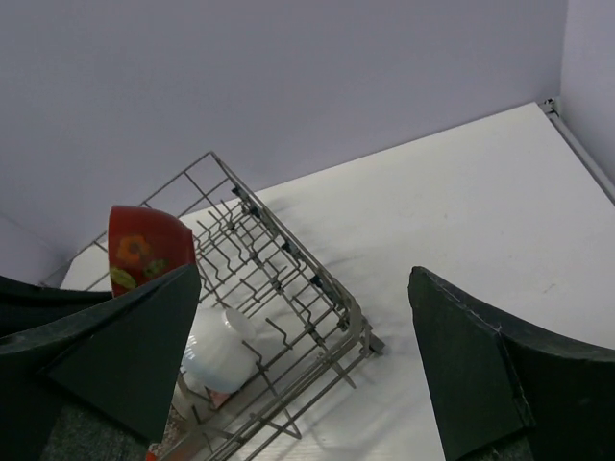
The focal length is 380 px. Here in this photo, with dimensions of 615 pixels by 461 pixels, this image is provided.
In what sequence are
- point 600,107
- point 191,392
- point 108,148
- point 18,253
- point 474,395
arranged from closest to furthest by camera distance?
1. point 474,395
2. point 191,392
3. point 600,107
4. point 108,148
5. point 18,253

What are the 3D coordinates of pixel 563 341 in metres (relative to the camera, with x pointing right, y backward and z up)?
(0.052, -0.078, -0.024)

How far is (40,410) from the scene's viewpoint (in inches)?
2.58

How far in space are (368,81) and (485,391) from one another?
63.2 centimetres

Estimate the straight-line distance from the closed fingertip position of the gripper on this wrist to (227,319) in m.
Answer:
0.358

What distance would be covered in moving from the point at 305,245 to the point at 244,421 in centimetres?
29.5

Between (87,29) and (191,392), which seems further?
(87,29)

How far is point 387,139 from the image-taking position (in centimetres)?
73.1

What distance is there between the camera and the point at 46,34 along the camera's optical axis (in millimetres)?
566

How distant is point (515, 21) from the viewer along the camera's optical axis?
22.74 inches

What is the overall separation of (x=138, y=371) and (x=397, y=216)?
1.865 ft

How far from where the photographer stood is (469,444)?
90mm

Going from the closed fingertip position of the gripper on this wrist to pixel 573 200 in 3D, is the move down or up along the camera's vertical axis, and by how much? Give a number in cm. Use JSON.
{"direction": "up", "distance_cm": 5.9}

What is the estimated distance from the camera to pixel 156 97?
2.127ft

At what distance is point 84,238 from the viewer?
0.912m

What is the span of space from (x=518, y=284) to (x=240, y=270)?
0.442 m

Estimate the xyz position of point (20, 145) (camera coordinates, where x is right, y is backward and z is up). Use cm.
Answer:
(-56.1, -71.0, 15.8)

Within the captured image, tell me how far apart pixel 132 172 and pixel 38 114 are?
0.179 meters

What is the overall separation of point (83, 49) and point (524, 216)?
71.8 centimetres

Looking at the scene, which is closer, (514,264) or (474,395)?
(474,395)

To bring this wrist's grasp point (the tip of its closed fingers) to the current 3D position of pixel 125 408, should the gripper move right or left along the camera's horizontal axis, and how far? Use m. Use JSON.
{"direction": "left", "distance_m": 0.042}

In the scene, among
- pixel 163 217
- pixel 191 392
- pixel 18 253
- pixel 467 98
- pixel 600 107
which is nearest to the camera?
pixel 163 217

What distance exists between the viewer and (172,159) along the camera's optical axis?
29.41 inches

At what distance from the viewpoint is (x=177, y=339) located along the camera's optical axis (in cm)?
12.7

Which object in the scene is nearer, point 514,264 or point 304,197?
point 514,264

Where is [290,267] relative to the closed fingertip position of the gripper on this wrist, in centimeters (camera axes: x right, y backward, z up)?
(-3.7, -48.8, -4.7)

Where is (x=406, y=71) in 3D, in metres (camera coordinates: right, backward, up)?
(0.153, -0.632, 0.264)
